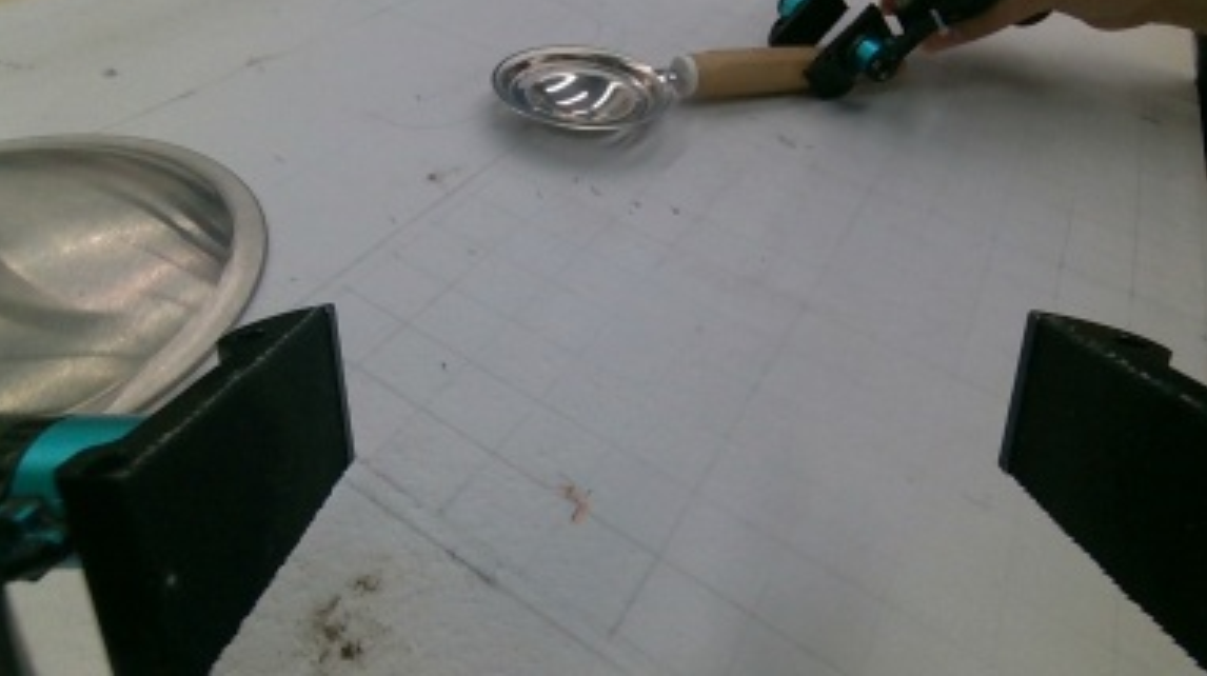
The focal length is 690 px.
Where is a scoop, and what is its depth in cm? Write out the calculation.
Pixel: (576, 86)
Edges: (494, 86), (807, 86)
Span in pixels = 807 - 494 = 313 px
Actual span ≈ 14.4 cm
Distance = focal length * actual span / span in pixels = 690 * 14.4 / 313 = 31.7 cm
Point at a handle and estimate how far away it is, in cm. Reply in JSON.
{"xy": [721, 74], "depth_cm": 30.2}
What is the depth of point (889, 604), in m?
0.15
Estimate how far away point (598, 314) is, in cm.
21.0
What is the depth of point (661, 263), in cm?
22.9
